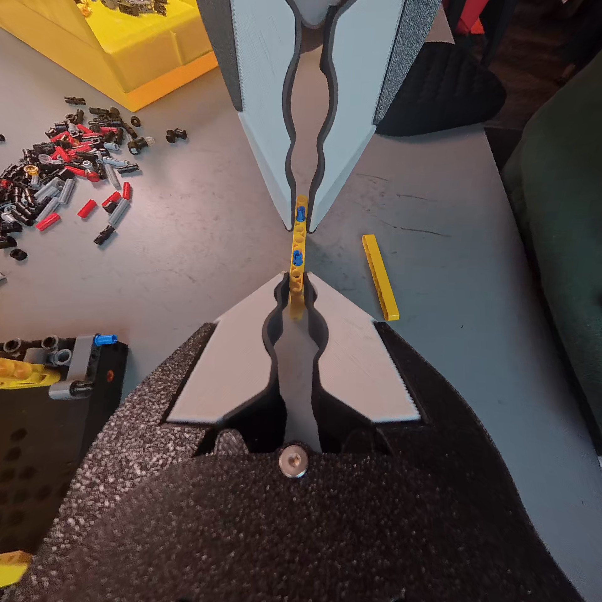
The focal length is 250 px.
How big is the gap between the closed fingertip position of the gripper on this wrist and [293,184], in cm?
5.3

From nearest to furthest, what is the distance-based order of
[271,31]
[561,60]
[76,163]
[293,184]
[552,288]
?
[271,31]
[293,184]
[552,288]
[76,163]
[561,60]

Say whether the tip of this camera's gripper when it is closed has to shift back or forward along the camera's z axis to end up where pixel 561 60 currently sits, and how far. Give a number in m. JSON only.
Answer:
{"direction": "forward", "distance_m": 1.633}

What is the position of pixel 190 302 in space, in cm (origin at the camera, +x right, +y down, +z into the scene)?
(-7.6, 0.1, 17.3)

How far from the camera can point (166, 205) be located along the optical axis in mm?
203

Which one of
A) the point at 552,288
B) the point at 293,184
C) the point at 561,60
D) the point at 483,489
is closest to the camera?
the point at 483,489

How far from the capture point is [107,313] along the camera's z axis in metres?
0.165

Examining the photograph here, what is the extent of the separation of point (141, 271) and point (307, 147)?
18.6 cm

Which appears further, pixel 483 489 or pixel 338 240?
pixel 338 240

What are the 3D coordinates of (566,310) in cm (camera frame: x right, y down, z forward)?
(17.0, 0.6, 16.2)

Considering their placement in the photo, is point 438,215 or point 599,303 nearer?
point 599,303

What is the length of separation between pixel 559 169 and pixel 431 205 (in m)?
0.082

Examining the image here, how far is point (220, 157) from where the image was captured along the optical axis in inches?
8.98

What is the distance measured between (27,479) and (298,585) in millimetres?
143

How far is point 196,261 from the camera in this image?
185 millimetres

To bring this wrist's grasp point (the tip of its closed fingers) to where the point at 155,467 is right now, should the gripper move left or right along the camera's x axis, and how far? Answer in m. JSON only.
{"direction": "left", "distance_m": 0.031}

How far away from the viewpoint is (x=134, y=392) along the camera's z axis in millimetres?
71

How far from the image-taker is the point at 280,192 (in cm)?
13.9

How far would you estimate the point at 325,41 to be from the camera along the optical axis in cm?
10.5

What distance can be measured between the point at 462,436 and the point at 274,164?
0.133 m

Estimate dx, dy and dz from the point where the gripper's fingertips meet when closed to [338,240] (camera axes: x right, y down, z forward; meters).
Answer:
(0.030, -0.034, 0.050)

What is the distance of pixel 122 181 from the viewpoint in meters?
0.208

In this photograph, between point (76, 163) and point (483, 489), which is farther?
point (76, 163)

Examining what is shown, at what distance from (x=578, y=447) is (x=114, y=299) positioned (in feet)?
1.013

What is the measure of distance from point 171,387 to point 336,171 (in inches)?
4.81

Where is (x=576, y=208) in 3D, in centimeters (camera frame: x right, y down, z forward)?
(18.1, -6.1, 16.6)

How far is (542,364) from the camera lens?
0.573 feet
